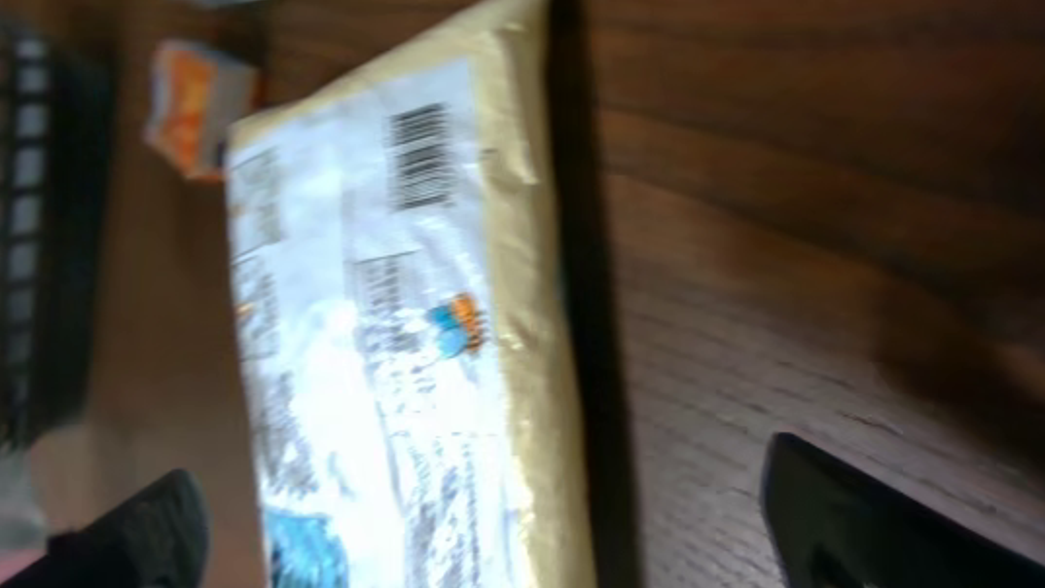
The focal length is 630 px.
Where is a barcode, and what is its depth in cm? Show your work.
Pixel: (417, 127)
Edges: (419, 109), (425, 206)
Size in pixels = √((425 − 419)² + (206 − 109)²) = 97 px
Actual size ≈ 2.5 cm
Depth = focal length × actual size / size in pixels = 630 × 2.5 / 97 = 16.2 cm
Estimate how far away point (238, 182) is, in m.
0.20
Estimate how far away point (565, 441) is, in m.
0.14
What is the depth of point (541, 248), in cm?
14.2
